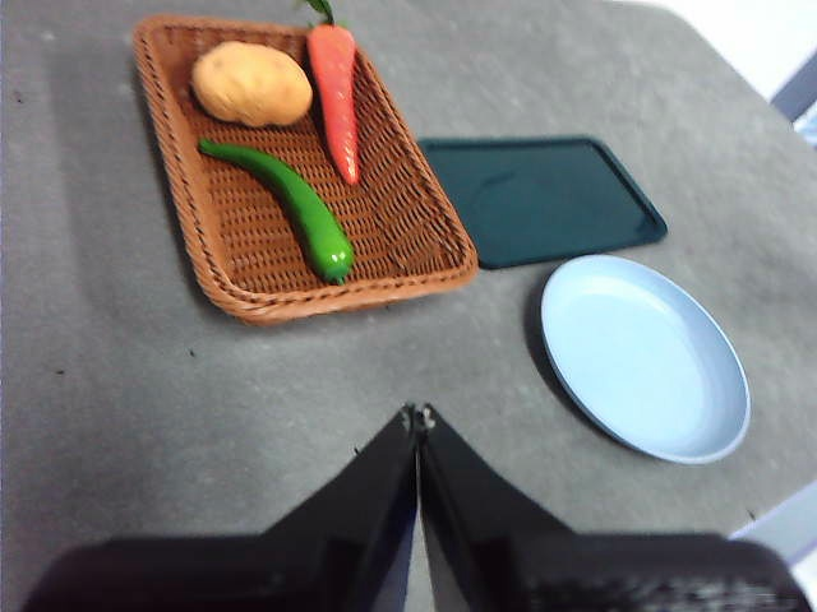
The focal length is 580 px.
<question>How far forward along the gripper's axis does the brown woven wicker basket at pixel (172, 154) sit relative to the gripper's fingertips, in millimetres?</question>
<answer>Something like 275 mm.</answer>
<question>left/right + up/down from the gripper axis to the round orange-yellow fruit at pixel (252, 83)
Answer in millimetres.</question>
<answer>You'd move 128 mm left and 76 mm up.</answer>
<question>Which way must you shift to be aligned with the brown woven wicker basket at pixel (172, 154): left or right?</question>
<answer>I'd say left.</answer>
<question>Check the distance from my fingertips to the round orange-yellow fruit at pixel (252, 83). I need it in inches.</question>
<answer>Roughly 15.6 in.</answer>
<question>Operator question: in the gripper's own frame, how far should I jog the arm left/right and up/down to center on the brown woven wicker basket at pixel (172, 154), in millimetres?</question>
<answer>Move the gripper 159 mm left and 32 mm up.</answer>
